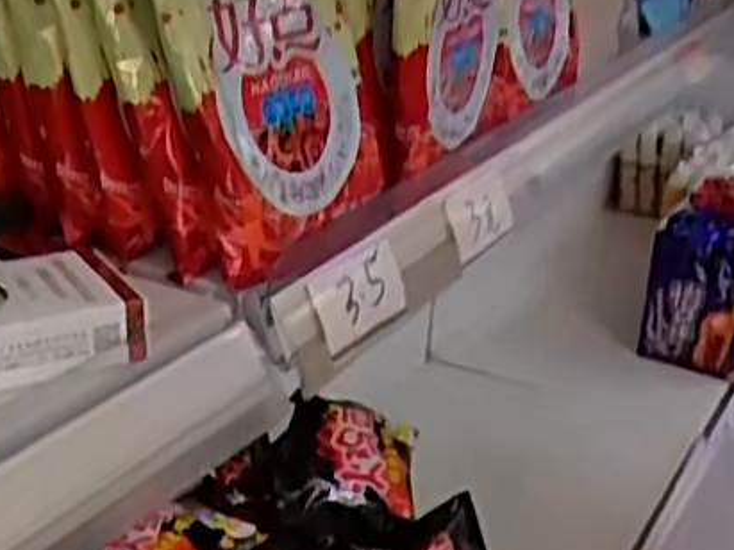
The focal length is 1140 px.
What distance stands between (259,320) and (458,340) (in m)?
0.904

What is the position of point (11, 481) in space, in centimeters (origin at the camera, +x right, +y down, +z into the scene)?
(-10.4, 6.0, 32.9)

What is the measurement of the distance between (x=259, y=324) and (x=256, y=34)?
4.58 inches

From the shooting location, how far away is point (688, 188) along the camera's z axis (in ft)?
5.064

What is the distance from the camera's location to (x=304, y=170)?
0.485 metres

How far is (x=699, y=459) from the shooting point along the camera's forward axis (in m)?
1.255

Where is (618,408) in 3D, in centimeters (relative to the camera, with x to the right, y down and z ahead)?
(28.3, 15.0, 131.2)

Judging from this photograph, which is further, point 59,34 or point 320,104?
point 320,104

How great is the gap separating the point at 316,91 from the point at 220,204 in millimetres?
80

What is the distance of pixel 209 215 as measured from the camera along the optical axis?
1.454ft

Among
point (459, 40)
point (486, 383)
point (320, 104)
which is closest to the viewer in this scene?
point (320, 104)

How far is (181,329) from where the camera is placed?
0.411 meters

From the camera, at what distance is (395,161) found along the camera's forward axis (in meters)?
0.529

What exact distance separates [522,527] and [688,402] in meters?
0.310

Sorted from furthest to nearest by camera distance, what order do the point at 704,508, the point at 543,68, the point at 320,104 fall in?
the point at 704,508, the point at 543,68, the point at 320,104

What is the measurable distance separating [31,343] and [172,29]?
0.135 metres

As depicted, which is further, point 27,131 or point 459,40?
point 459,40

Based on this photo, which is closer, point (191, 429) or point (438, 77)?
point (191, 429)

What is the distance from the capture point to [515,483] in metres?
1.491

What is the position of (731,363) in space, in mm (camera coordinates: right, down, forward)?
(430, 104, 1385)

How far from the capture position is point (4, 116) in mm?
471

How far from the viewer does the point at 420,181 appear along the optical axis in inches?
21.28

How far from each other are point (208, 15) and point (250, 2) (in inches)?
1.25
